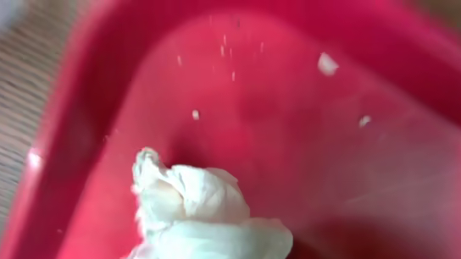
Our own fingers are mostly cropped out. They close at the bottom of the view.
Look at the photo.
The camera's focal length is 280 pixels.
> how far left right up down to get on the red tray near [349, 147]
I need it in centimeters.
4.7 centimeters to the right, 3.3 centimeters up
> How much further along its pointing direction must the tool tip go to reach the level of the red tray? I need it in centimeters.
1.4 centimeters
